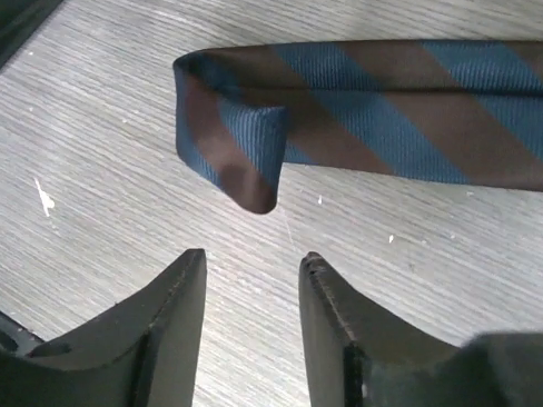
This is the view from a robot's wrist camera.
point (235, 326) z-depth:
25.0 cm.
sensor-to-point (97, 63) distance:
24.0 cm.
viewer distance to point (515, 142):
17.3 cm.
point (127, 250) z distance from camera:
26.5 cm.
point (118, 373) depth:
6.0 cm.
